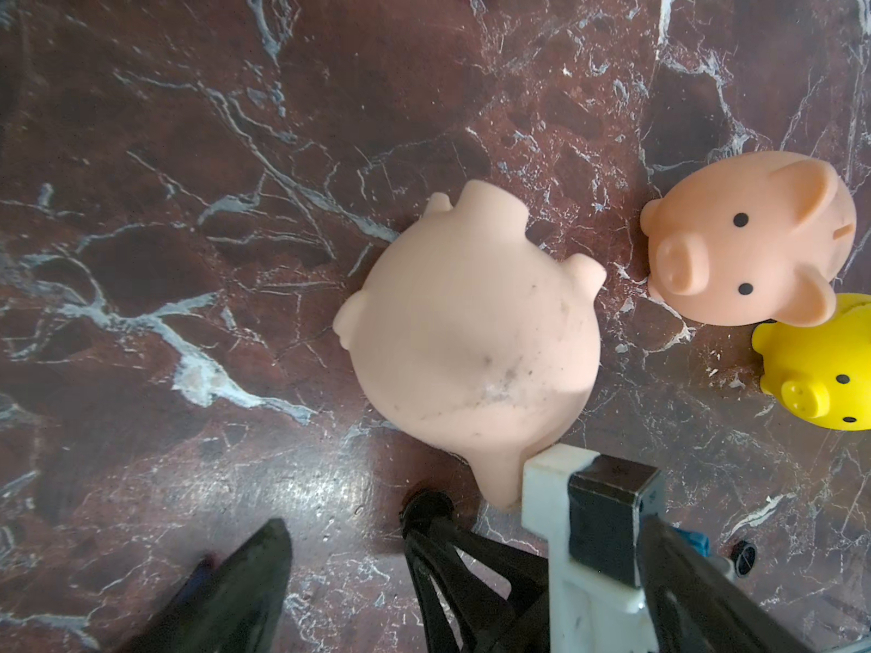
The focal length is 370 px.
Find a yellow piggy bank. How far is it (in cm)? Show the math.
Position in the image: (850, 370)
Endpoints: (835, 428), (860, 294)
Apparent span = √((860 - 835)² + (428 - 294)²) = 136 px
True span ≈ 10.8 cm
Distance from the camera = focal length × true span / apparent span = 370 × 10.8 / 136 = 29.4 cm
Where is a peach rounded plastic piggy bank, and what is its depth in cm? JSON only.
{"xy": [752, 229], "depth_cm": 20.2}
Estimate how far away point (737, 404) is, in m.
0.36
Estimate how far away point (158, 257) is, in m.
0.17
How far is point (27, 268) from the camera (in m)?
0.15
